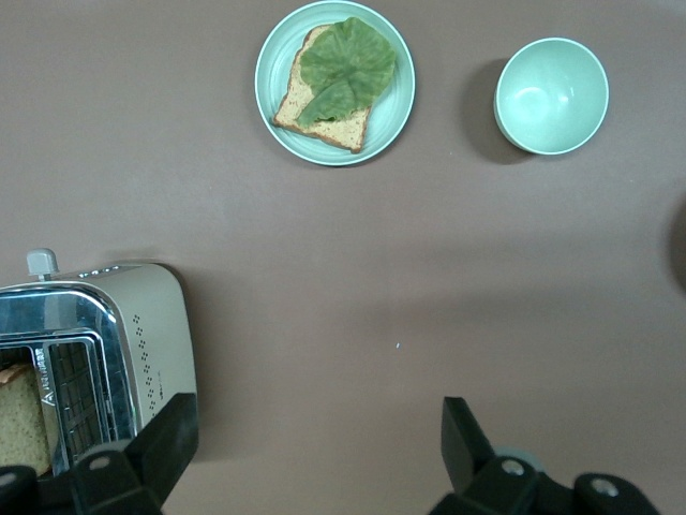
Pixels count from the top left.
The distance between the lens and point x=163, y=120 is 0.54 meters.
The distance of point x=214, y=329 from point x=106, y=231 is about 0.19 meters.
The depth of point x=106, y=231 is 0.55 meters.
Straight-line distance, point x=41, y=185 to point x=163, y=120: 0.18 meters.
Measured from the camera, point x=41, y=185 is 0.54 meters away.
The picture puts point x=214, y=329 at a depth of 0.57 meters.
The Euclidean distance from point x=146, y=164 to point x=635, y=444 measures 0.79 meters.
Point x=526, y=261 appears at a camera distance of 0.56 meters.
